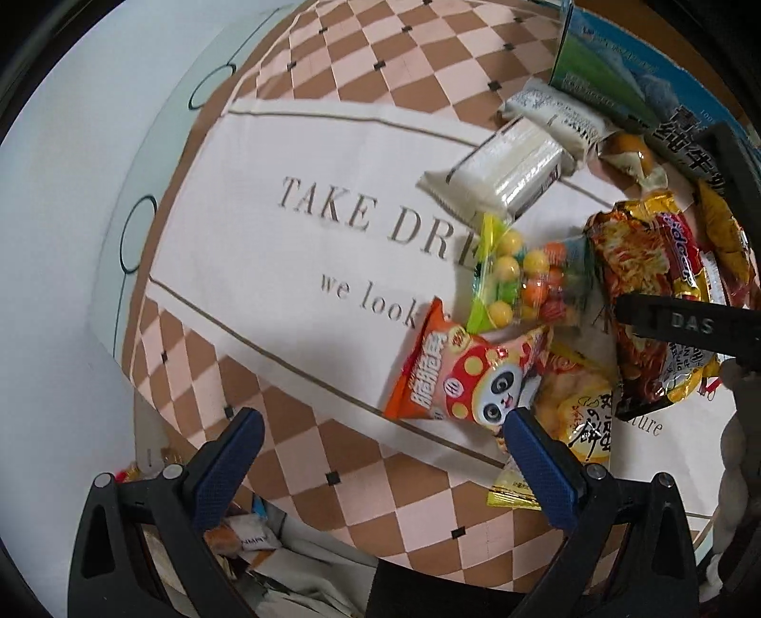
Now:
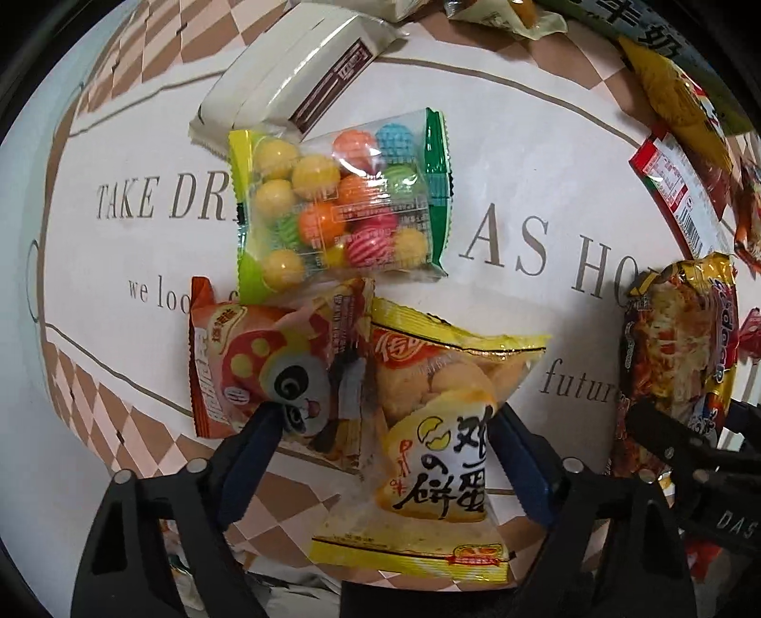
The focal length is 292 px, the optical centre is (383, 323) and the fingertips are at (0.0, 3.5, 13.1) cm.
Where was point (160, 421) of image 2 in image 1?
[308, 405]
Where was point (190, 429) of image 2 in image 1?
[350, 415]
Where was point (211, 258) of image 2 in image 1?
[430, 284]
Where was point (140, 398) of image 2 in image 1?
[291, 379]
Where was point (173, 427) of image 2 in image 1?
[324, 412]
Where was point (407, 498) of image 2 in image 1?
[578, 436]
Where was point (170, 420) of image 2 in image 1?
[324, 406]
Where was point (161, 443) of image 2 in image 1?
[296, 426]
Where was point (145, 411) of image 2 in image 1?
[292, 393]
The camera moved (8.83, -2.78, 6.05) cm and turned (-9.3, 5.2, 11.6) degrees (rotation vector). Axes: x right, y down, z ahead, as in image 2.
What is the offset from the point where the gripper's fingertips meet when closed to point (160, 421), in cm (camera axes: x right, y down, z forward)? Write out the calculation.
Same point in image 1: (308, 405)
Lens distortion: too large to triangulate
Depth ≈ 14.3 cm
Right of the camera ≈ -14.8 cm
Down from the camera ≈ 6.5 cm
From the fingertips = (right, down, depth) - fingertips = (-14.8, 6.5, 14.3) - (0.0, 3.5, 13.1) = (-14.8, 3.0, 1.2) cm
If I closed now, would that point be between the fingertips? no
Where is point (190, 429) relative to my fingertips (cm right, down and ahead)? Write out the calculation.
Same point in image 1: (350, 415)
Lens distortion: too large to triangulate
Depth ≈ 14.0 cm
Right of the camera ≈ -11.7 cm
Down from the camera ≈ 6.4 cm
From the fingertips = (right, down, depth) - fingertips = (-11.7, 6.4, 14.0) - (0.0, 3.5, 13.1) = (-11.7, 2.9, 0.9) cm
If I closed now, would that point be between the fingertips? no
